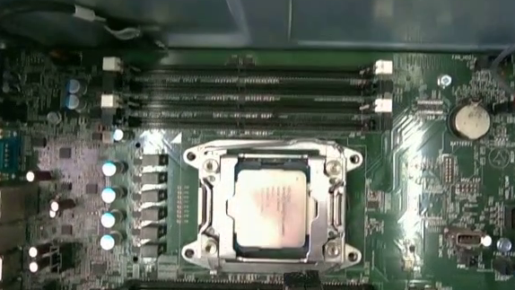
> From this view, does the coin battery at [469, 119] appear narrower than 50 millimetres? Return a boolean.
True
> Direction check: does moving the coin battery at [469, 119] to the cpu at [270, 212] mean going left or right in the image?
left
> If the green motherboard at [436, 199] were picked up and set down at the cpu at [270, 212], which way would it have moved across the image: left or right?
left
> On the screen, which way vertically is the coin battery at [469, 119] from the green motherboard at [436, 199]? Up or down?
up
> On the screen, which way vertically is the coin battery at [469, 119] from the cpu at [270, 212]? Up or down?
up
